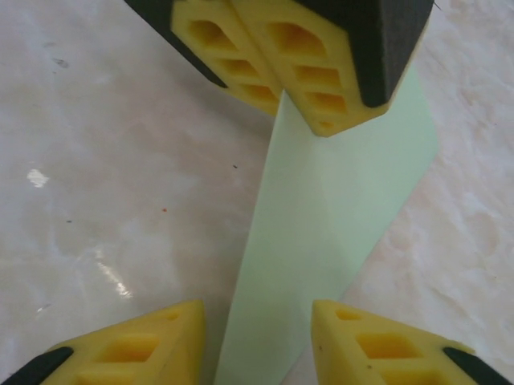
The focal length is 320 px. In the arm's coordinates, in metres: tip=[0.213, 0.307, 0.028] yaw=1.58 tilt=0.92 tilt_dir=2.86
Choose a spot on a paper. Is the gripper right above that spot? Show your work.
Paper: at (332, 192)
Going straight down, the gripper lands at: (252, 316)
Gap right in the image: about 0.030 m
Gap up in the image: about 0.045 m
Image right, in the arm's axes = (cos(yaw), sin(yaw)) = (cos(1.58), sin(1.58)) = (-0.009, 1.000)
Image up, in the arm's axes = (-sin(yaw), cos(yaw)) = (-1.000, -0.009)
Move = gap right * image right + gap up * image up = 0.030 * (-0.009, 1.000) + 0.045 * (-1.000, -0.009) = (-0.045, 0.030) m
New position = tip + move = (0.213, 0.307) + (-0.045, 0.030) = (0.168, 0.337) m
Length of the move = sqrt((-0.045)^2 + 0.030^2) = 0.054 m
Lined up (within 0.02 m)? 0.054 >= 0.02, so no
